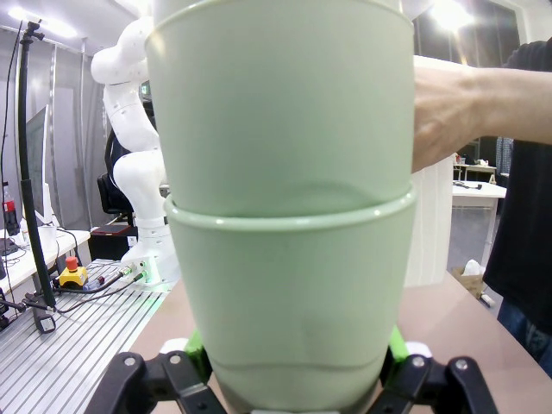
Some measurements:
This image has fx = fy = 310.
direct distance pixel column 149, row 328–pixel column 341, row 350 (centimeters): 46.3
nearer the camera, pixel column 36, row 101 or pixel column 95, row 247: pixel column 95, row 247
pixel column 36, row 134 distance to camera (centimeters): 79.2
